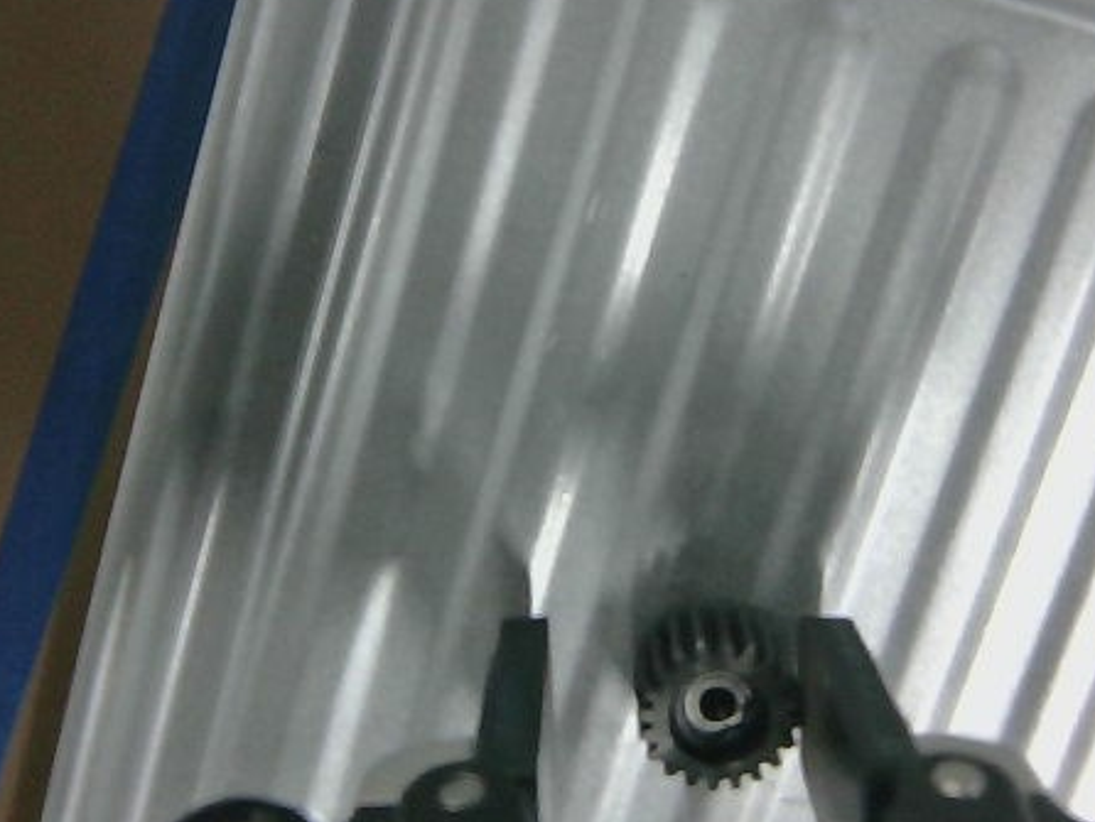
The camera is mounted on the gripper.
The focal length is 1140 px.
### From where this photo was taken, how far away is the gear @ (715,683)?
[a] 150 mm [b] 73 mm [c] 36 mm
a

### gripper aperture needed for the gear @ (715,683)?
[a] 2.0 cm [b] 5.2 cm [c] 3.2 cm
a

